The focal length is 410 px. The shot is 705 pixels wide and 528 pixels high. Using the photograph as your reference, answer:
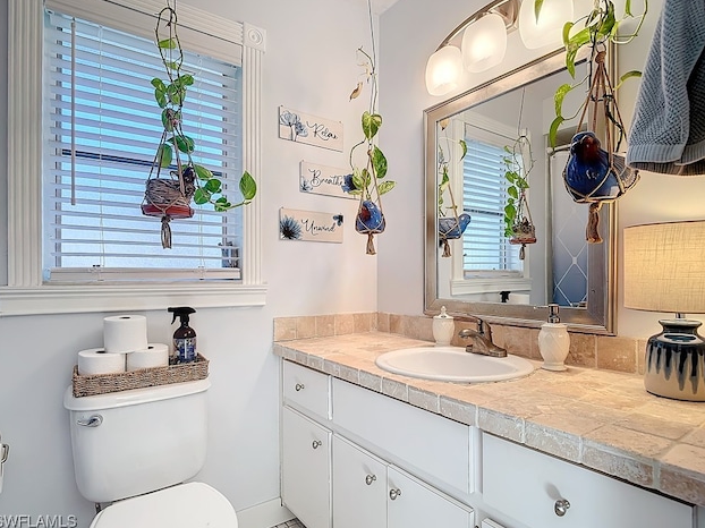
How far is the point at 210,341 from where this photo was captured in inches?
65.0

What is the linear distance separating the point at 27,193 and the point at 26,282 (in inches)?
11.3

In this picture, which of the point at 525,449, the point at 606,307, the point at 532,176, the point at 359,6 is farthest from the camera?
the point at 359,6

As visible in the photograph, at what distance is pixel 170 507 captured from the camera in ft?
3.79

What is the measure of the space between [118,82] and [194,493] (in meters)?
1.45

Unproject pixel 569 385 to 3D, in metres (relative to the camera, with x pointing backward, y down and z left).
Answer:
(-1.09, 0.33, -0.58)

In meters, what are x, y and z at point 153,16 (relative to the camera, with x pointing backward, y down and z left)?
(-1.56, -0.95, 0.76)

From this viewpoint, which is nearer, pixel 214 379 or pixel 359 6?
pixel 214 379

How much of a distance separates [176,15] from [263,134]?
536 mm

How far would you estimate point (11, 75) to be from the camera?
4.24 ft

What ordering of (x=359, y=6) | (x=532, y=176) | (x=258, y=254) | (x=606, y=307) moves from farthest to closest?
(x=359, y=6) > (x=258, y=254) > (x=532, y=176) > (x=606, y=307)

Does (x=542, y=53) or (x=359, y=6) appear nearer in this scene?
(x=542, y=53)

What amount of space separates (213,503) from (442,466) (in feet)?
2.22

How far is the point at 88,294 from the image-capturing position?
1.40 m

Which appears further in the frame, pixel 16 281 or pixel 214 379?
pixel 214 379

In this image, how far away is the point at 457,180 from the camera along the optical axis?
1.75 m

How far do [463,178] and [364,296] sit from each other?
0.77m

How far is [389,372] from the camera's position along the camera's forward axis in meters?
1.26

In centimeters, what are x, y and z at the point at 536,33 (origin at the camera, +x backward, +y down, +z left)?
(-136, -77, -61)

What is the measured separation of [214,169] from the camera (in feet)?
5.63

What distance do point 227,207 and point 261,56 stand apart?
74cm

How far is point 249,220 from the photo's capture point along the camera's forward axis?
173cm

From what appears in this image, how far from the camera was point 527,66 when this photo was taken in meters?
1.46
